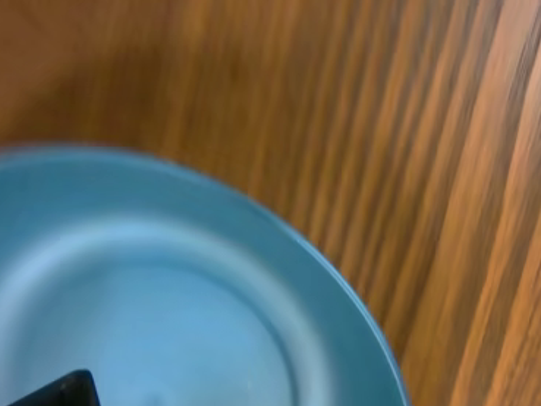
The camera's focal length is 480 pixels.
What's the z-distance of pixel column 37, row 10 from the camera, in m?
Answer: roughly 0.188 m
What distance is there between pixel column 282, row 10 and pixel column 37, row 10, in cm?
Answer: roughly 9.0 cm
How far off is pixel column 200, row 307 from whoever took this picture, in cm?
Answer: roughly 18.6 cm
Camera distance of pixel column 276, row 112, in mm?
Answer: roughly 175 mm
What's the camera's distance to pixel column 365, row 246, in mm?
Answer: roughly 173 mm
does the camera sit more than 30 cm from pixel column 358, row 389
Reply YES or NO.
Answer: NO
